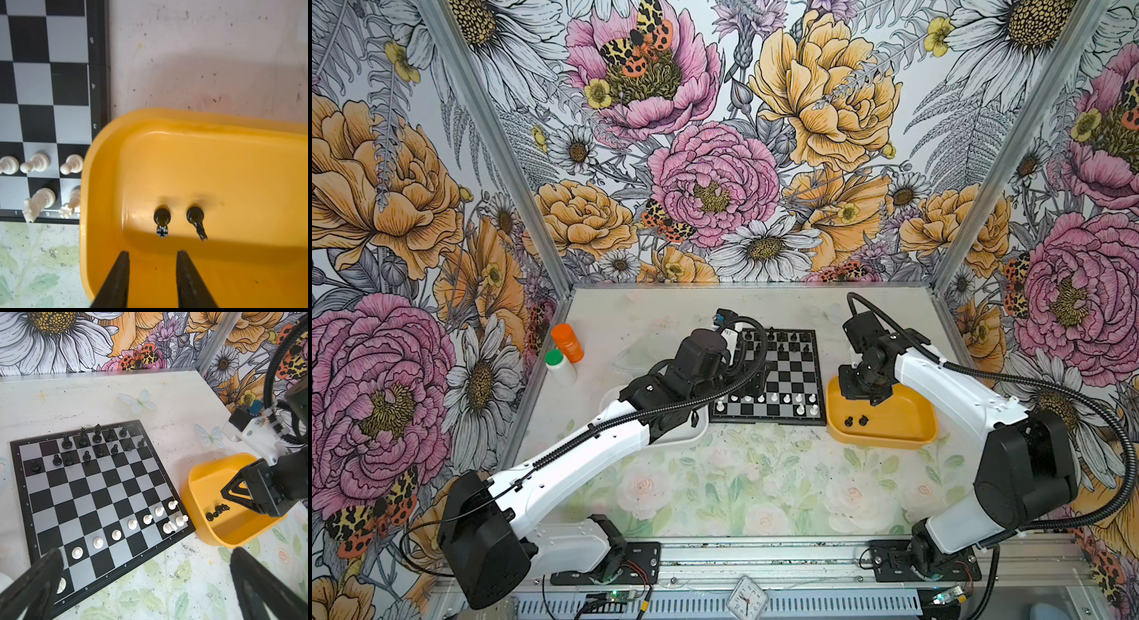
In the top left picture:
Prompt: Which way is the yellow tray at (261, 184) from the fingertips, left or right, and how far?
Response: right by 4.4 in

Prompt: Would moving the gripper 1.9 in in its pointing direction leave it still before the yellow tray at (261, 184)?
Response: yes

